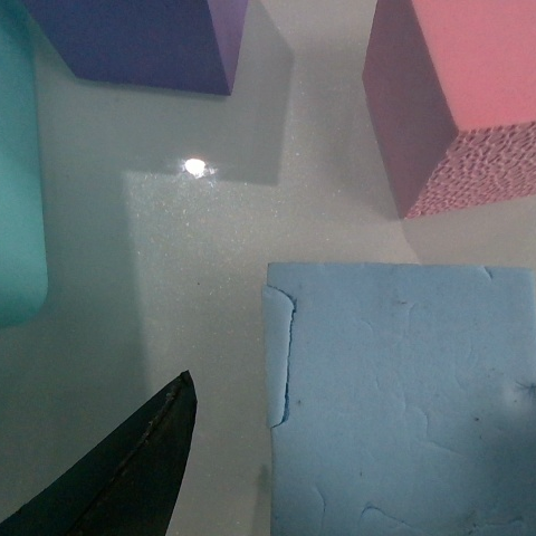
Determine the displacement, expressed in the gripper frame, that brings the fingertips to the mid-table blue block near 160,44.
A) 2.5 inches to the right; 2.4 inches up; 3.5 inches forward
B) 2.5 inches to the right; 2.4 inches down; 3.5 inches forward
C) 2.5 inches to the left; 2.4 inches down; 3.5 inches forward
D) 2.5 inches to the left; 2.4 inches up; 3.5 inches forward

D

